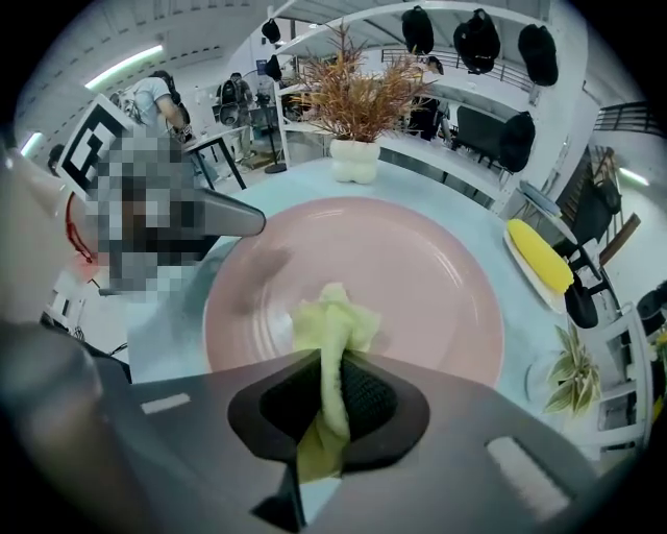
9.3 inches — is the spot at column 458, row 344 closer than that to the camera?
Yes.
Judging from the image, how far is the crumpled yellow cloth @ column 331, row 323 from the plate @ column 417, row 262?
4.7 inches.
Which is further off, the plate @ column 417, row 262 or the crumpled yellow cloth @ column 331, row 323?
The plate.
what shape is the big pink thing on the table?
it's round.
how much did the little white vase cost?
can't tell from the photo
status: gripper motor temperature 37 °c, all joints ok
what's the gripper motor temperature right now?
the gripper motor is at 37 °c.
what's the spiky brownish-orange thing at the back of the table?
a dried-looking plant
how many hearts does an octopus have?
an octopus has three hearts.
